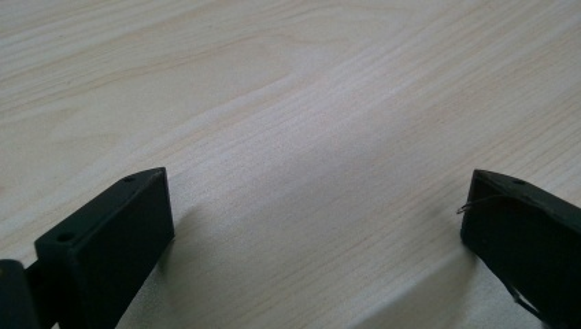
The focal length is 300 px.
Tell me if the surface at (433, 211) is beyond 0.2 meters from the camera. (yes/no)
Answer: No
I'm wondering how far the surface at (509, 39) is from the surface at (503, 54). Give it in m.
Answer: Straight line: 0.011 meters.
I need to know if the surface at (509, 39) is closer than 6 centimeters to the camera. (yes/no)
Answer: No
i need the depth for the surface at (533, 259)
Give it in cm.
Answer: It's roughly 6.7 centimeters from the lens.
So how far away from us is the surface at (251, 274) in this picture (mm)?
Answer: About 96 millimeters.
